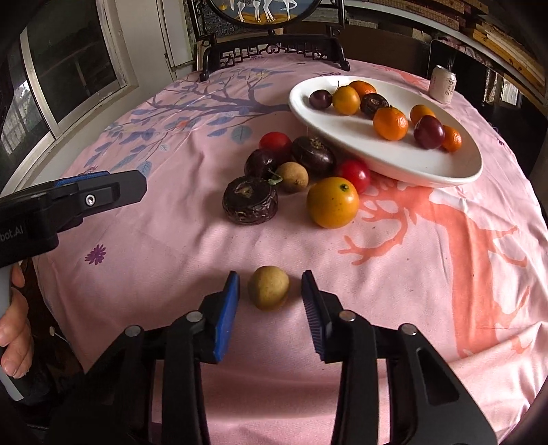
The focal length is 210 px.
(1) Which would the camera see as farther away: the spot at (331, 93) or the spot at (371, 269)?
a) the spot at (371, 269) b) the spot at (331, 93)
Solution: b)
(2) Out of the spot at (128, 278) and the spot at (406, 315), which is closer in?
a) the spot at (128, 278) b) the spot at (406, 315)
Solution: b)
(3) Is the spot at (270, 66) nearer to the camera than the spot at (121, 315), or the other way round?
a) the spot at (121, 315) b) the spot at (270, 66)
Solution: a)
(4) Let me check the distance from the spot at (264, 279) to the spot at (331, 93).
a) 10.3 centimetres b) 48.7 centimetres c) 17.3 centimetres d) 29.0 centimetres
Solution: d)
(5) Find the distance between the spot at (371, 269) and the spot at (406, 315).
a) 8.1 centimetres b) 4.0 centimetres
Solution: b)
